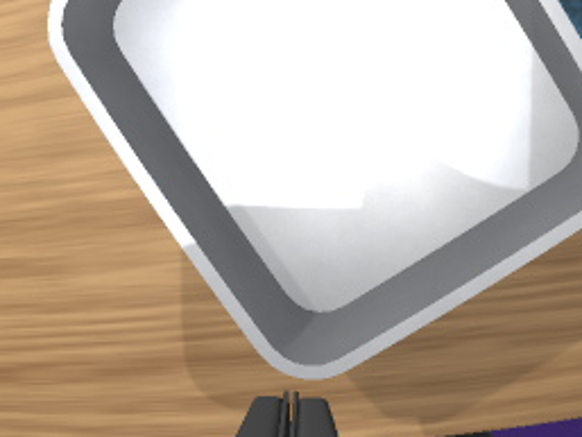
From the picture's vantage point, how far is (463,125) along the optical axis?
0.321 meters

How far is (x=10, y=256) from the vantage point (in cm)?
36.8

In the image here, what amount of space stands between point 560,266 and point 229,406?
18.6 centimetres

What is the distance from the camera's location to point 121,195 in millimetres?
352

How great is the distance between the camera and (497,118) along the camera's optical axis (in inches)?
12.54

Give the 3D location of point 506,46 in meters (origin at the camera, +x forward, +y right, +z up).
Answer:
(0.310, 0.097, 0.078)

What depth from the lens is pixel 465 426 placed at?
364 mm

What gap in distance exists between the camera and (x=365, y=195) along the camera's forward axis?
334 millimetres

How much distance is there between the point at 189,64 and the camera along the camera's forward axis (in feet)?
1.076

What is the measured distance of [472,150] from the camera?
0.323 m

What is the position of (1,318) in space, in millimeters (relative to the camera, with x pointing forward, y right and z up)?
(378, -162, -56)
